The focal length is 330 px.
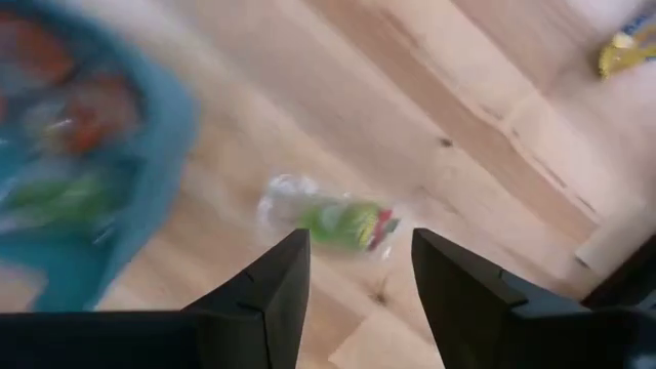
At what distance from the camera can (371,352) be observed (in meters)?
0.19

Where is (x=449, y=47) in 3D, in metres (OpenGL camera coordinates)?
(0.054, 0.064, -0.156)

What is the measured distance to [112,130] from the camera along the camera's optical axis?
0.15m

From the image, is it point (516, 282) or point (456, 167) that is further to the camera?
point (456, 167)

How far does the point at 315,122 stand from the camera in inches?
6.33

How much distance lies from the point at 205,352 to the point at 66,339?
14 millimetres

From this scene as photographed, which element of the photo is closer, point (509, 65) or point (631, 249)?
point (509, 65)

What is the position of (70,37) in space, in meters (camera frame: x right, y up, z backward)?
(-0.114, 0.064, -0.143)

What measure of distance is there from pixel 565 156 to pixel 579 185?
18 mm

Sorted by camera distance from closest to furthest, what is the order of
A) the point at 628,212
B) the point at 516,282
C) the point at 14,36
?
1. the point at 516,282
2. the point at 14,36
3. the point at 628,212

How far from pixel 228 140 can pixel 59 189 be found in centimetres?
8.0

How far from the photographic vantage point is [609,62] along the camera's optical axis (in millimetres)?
157

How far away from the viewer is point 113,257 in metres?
0.16

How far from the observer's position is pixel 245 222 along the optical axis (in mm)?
169

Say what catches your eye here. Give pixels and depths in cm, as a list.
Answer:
- yellow candy [625,51]: 15.5 cm

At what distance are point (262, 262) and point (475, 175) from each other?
12.9cm

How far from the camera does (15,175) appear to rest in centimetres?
15.1

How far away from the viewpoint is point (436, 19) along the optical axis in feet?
0.50
